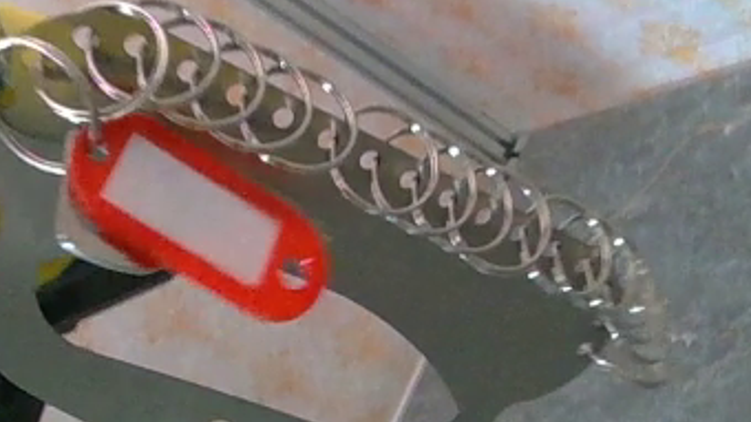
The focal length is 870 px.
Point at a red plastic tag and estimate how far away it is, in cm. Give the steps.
Position in the image: (155, 193)
Edges: (74, 142), (317, 299)
Size in the image = √((317 - 74)² + (299 - 142)²) = 289 px
True size ≈ 4.9 cm
Distance = focal length × true size / size in the image = 870 × 4.9 / 289 = 14.8 cm
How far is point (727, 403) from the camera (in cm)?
47.3
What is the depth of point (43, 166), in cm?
14.6
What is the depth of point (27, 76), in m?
0.139
